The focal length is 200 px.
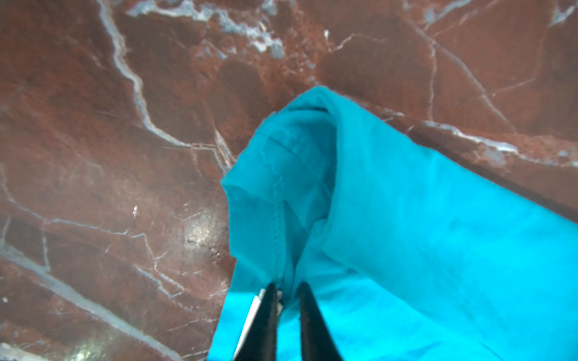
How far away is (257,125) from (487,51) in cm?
9.0

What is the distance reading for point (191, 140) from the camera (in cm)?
8.2

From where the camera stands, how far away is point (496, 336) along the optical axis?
98 millimetres

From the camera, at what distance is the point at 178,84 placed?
7.7 centimetres

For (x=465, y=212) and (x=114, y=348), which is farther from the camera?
(x=114, y=348)

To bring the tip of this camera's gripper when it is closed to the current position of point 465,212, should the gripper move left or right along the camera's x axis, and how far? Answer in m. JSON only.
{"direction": "right", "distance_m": 0.075}

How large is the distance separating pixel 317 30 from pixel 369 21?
19mm

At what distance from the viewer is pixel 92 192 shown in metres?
0.087

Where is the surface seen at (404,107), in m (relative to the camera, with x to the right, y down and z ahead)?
(0.046, -0.027, 0.080)

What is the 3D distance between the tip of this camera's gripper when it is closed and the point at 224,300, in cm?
3.2

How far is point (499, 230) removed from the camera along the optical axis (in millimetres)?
86

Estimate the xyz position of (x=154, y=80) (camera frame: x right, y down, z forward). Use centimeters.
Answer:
(-5.0, -3.5, 7.6)

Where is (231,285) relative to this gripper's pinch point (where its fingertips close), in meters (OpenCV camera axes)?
(-0.026, -0.003, 0.003)

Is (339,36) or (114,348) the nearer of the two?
(339,36)

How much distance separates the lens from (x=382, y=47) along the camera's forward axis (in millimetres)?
75

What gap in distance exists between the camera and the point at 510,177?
0.088m

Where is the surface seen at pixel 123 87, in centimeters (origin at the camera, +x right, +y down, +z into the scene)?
(-6.2, -3.3, 7.7)

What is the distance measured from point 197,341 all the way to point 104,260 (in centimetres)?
6.1

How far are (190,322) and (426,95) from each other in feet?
0.481

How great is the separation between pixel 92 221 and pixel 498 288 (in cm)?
18.7

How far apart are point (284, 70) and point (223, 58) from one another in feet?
0.074

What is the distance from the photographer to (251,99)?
78mm

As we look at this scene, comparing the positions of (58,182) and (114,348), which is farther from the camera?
(114,348)

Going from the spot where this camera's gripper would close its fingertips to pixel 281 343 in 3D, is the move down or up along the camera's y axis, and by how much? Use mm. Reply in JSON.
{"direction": "down", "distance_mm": 25}

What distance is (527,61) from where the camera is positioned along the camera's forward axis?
7.6cm
